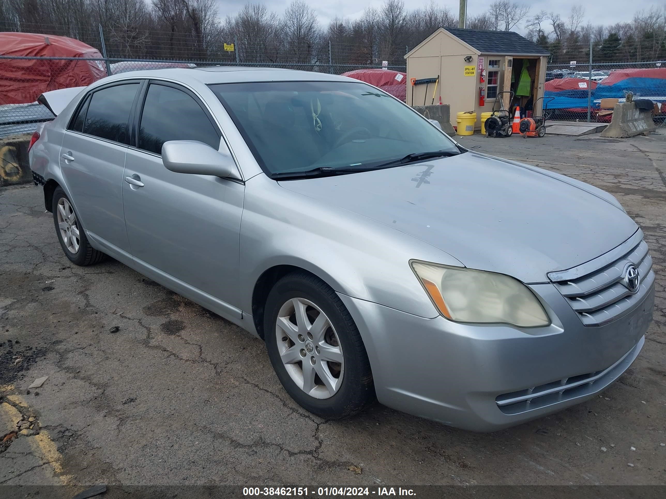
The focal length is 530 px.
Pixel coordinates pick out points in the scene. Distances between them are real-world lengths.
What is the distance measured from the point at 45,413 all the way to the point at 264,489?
1354 mm

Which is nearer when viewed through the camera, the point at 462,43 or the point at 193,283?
the point at 193,283

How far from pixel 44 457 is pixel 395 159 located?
244cm

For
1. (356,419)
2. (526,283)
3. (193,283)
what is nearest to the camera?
(526,283)

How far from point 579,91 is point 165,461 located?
2034 centimetres

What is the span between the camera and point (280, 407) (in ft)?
9.28

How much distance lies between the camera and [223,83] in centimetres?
333

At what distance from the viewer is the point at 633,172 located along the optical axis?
30.6 feet

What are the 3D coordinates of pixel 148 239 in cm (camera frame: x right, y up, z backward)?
(-124, 7, -357)

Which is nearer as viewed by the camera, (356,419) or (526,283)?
(526,283)

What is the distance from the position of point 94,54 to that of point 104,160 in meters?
11.9

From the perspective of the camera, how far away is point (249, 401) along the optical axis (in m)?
2.89

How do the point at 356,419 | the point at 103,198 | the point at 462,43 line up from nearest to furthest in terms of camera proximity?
the point at 356,419, the point at 103,198, the point at 462,43

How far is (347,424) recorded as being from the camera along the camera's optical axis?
270 centimetres

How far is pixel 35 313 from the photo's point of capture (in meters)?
4.02

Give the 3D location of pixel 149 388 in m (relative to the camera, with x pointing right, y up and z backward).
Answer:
(-1.05, -0.80, -3.03)

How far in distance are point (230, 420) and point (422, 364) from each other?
3.72ft

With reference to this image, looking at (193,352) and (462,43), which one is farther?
(462,43)

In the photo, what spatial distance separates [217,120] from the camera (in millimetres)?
3064

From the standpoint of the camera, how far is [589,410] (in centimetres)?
276

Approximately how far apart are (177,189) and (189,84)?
2.25ft

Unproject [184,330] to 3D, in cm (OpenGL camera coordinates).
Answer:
(-105, -57, -373)

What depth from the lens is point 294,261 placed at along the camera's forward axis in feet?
8.28
